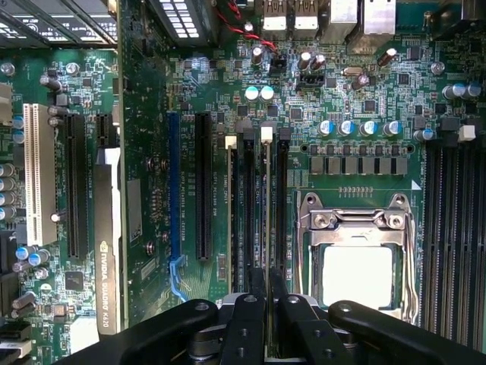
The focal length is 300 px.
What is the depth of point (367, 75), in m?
0.18
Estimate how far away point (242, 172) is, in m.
0.19
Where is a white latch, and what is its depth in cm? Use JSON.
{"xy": [266, 134], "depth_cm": 16.9}
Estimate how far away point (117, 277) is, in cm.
12.3
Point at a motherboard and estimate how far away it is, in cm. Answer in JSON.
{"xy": [364, 99], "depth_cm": 18.6}
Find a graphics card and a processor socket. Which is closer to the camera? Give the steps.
Graphics card: at (105, 251), depth: about 12.3 cm
Processor socket: at (356, 265), depth: about 18.4 cm
Comparison: 12.3 < 18.4
Answer: graphics card
